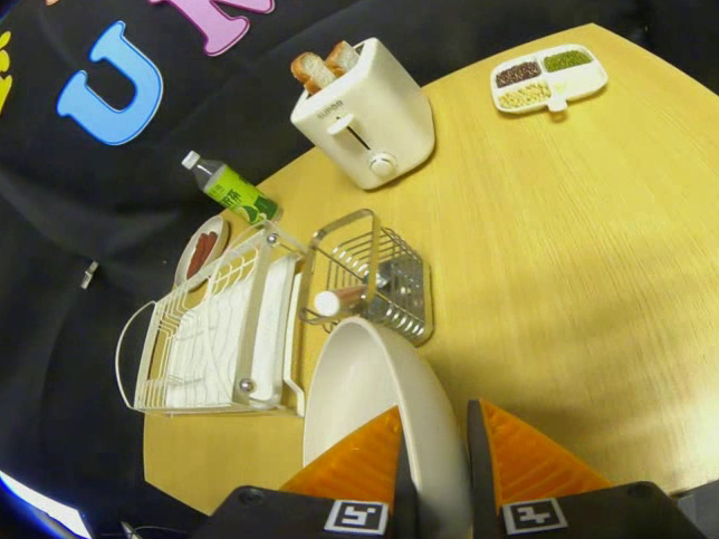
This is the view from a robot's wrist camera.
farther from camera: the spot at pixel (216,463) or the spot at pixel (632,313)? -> The spot at pixel (216,463) is the farther one.
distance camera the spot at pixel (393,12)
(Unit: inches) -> 21.0 inches, roughly.
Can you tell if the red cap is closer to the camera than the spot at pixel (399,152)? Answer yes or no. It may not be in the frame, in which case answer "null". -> null
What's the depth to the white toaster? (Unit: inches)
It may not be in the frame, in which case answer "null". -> I'd estimate 15.6 inches.
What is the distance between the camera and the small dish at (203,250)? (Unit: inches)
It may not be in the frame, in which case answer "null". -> Roughly 30.9 inches from the viewpoint.
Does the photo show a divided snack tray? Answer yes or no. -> Yes
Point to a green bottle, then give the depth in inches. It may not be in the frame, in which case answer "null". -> (233,188), 22.8 inches
